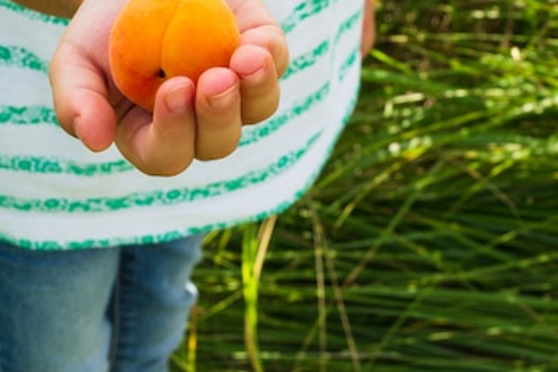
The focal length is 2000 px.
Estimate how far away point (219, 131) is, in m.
0.661
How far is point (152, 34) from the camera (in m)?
0.661
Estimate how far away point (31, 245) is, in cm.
91.7
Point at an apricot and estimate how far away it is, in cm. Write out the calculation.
Pixel: (169, 37)
Edge pixels: (112, 75), (223, 0)
Size in pixels = √((223 − 112)² + (75 − 0)²) = 134 px
Real size ≈ 4.5 cm
Distance from the camera = focal length × real size / size in pixels = 2000 × 4.5 / 134 = 67.2 cm
